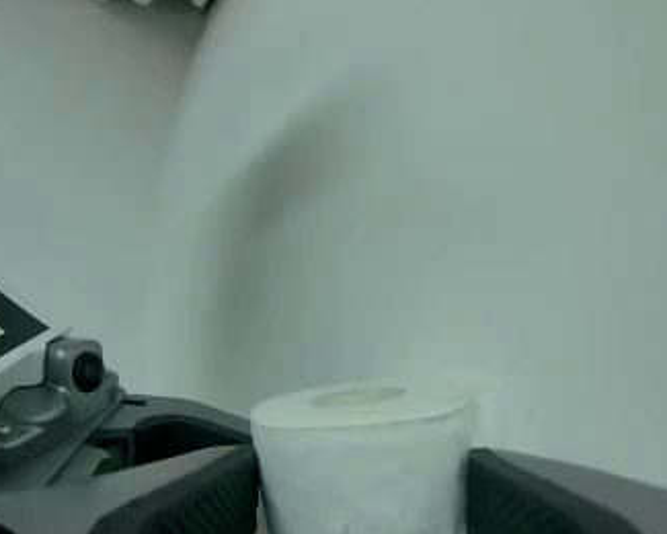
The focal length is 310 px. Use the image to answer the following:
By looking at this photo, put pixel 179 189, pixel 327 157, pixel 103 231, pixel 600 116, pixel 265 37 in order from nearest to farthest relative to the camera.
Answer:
pixel 600 116, pixel 327 157, pixel 265 37, pixel 179 189, pixel 103 231

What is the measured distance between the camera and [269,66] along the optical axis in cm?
38.8

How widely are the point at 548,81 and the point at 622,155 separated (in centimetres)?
5.2

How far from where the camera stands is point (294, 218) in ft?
0.87

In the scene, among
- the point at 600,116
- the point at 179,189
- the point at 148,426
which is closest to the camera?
the point at 600,116

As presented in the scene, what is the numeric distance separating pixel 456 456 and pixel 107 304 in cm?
110.4

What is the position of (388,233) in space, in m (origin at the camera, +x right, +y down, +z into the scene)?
(0.032, -0.020, 0.180)

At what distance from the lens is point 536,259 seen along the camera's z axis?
0.11 metres

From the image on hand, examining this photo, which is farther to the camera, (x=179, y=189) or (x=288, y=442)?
(x=179, y=189)

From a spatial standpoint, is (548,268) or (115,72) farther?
(115,72)

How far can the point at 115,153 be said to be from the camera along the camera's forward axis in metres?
0.96

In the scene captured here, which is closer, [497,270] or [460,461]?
[460,461]

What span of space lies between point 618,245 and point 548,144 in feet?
0.17

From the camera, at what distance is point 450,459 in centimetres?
7.1

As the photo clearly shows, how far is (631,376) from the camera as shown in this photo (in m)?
0.08

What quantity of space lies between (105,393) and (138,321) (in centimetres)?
94.7

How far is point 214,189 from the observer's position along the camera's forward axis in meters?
0.46

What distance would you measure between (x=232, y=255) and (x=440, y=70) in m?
0.29

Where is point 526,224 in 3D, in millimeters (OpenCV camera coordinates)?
(81, -20, 119)

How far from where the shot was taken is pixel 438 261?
0.15 meters

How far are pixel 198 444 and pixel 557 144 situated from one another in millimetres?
221

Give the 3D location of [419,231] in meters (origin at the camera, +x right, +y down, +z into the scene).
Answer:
(0.046, -0.020, 0.163)

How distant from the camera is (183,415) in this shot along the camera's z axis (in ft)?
0.46
